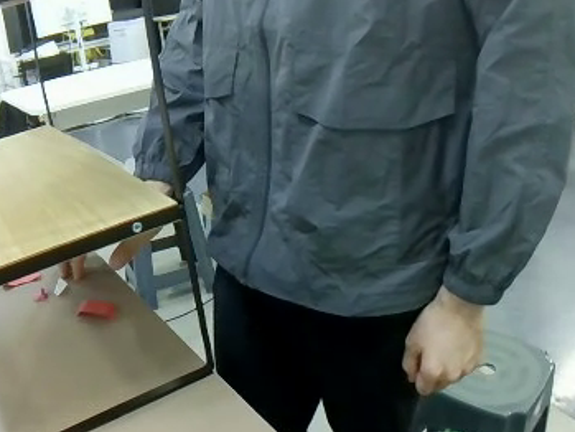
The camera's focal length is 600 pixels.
How much more depth does the spot at 432,157 have than the spot at 91,216, in metres? Format: JSON
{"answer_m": 0.09}
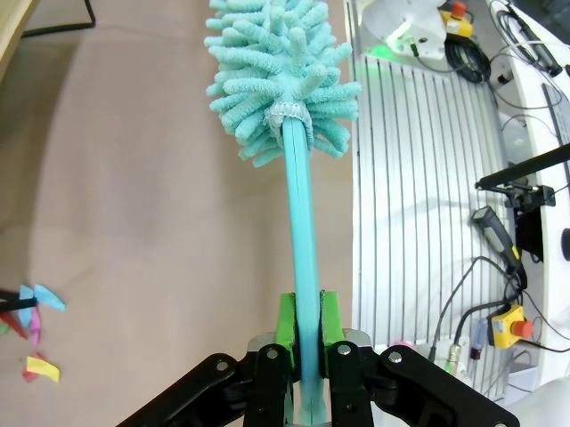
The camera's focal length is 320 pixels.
How much more depth does the spot at 555,337 have than the spot at 403,376, in metres? Format: JSON
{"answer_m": 0.44}
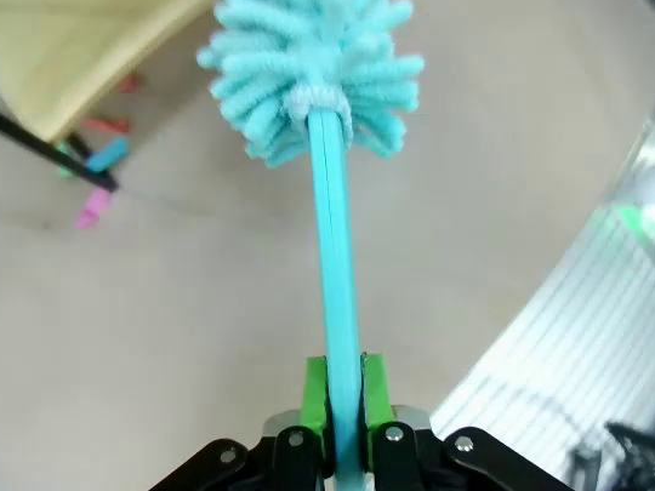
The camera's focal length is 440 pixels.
How much more depth does the spot at 100,421 have than the spot at 317,440, in metres? Format: JSON
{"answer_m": 0.29}
